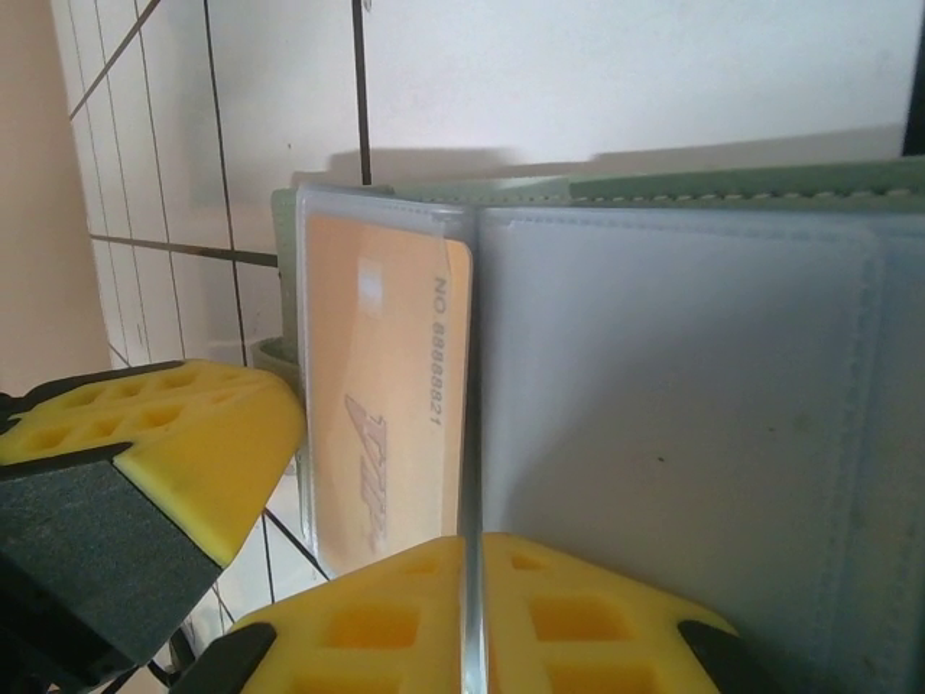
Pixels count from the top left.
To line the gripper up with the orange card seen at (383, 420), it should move 1.7 cm left and 1.2 cm up.
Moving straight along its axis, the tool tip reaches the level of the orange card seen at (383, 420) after 2.4 cm.
